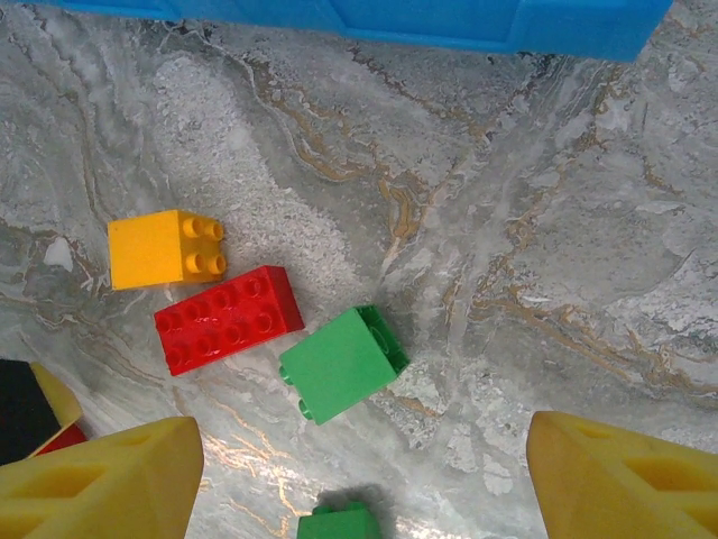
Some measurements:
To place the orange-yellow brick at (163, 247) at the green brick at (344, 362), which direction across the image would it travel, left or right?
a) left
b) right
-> b)
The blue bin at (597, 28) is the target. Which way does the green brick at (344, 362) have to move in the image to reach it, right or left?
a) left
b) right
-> b)
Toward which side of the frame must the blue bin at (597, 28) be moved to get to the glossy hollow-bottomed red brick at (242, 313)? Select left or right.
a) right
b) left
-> b)
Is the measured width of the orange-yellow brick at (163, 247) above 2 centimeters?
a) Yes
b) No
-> a)
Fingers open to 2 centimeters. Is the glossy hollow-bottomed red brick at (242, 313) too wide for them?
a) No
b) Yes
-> b)
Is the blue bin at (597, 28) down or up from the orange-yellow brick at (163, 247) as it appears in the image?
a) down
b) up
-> b)
